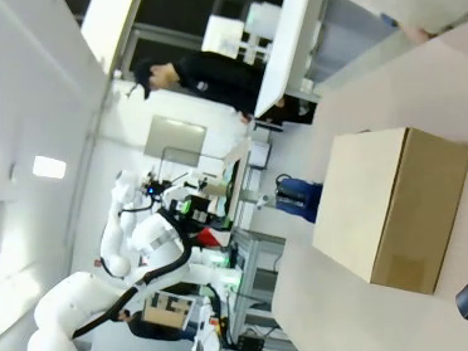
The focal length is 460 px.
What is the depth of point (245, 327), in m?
2.744
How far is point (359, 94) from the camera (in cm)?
91.5
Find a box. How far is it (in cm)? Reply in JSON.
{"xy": [393, 181], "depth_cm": 50.7}
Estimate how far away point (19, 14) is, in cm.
257.3
